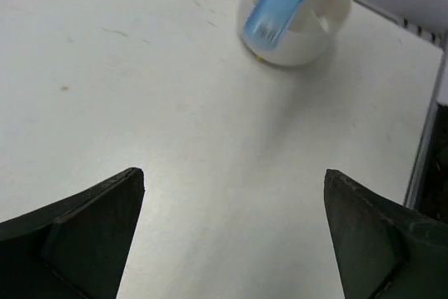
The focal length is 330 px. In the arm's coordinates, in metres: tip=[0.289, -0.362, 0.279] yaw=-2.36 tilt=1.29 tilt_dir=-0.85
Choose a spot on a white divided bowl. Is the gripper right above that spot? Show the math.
White divided bowl: pixel (321, 16)
Going straight down, the gripper lands at: (194, 237)
Offset right in the image ≈ 0.145 m
Offset up in the image ≈ 0.284 m
Image right, in the arm's axes = (cos(yaw), sin(yaw)) = (cos(-2.36), sin(-2.36)) = (-0.710, -0.704)
Image up, in the arm's axes = (-sin(yaw), cos(yaw)) = (0.704, -0.710)
Move = offset right × image right + offset up × image up = 0.145 × (-0.710, -0.704) + 0.284 × (0.704, -0.710) = (0.097, -0.304) m
Target = tip + move = (0.289, -0.362) + (0.097, -0.304) = (0.386, -0.666) m
Distance to move = √(0.097² + (-0.304)²) = 0.319 m
Lined up (within 0.02 m)? 0.319 ≥ 0.02, so no
